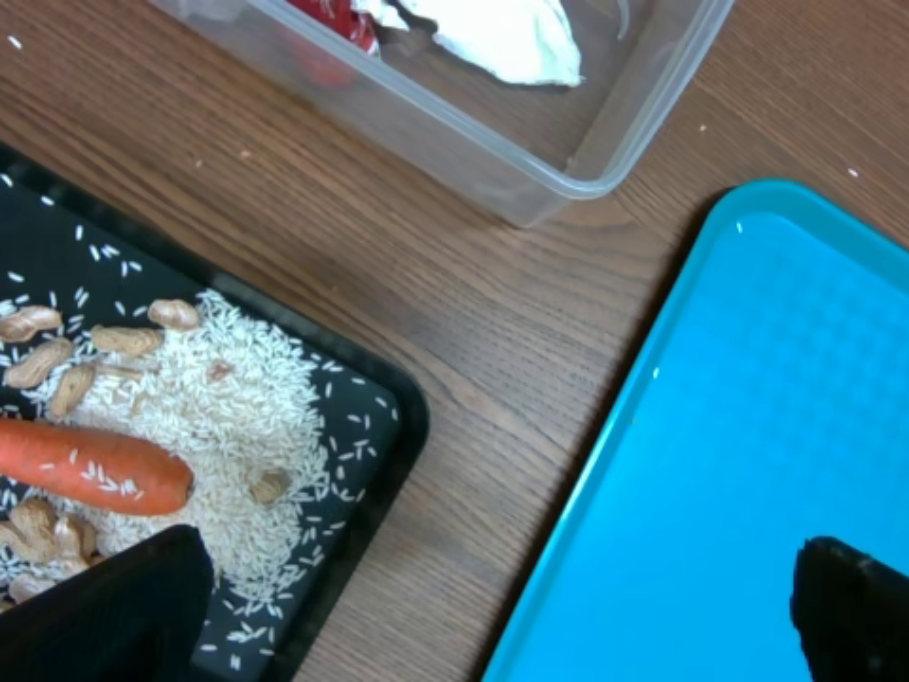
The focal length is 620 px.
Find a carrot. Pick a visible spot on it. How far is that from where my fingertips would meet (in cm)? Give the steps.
Where the fingertips would meet: pixel (498, 560), depth ≈ 9.5 cm
Carrot: pixel (23, 451), depth ≈ 25.1 cm
Forward = object depth - fingertip depth = 25.1 - 9.5 = 15.6 cm
Right of the fingertips ≈ -19.7 cm
Down from the fingertips ≈ 1.1 cm
Distance = √(forward² + right² + down²) = √(15.6² + (-19.7)² + 1.1²) = 25.2 cm
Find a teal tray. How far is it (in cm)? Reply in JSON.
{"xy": [849, 408], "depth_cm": 35.1}
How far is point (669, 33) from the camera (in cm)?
28.3
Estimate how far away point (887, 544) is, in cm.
34.9
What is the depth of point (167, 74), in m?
0.293
